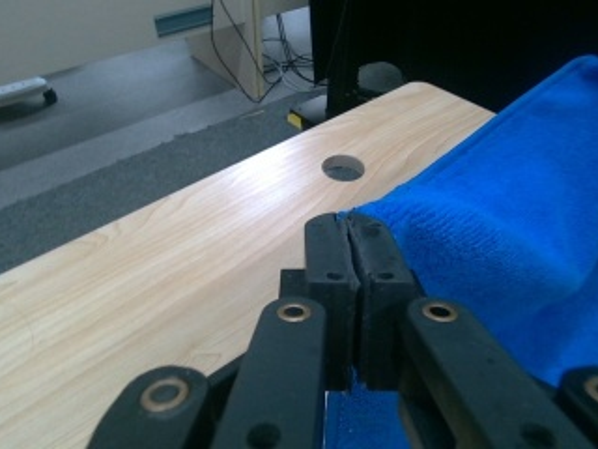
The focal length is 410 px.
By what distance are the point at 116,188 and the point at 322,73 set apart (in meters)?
0.88

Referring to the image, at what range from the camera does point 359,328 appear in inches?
3.30

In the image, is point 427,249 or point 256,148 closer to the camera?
point 427,249

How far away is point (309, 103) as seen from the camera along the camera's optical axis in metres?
1.67

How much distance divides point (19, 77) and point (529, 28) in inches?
56.89

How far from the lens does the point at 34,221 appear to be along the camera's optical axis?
3.942 ft

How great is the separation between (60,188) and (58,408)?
1215 mm

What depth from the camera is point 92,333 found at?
316mm

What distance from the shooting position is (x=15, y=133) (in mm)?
1509

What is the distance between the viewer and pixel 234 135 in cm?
152.6

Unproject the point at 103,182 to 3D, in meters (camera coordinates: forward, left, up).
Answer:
(1.326, 0.639, 0.138)

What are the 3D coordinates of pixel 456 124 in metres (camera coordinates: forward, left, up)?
(0.536, -0.210, 0.133)

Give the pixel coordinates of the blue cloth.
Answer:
[512,232]

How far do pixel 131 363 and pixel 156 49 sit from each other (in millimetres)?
2072

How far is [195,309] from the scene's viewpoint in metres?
0.33

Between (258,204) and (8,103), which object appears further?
(8,103)

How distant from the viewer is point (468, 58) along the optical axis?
129.1 centimetres
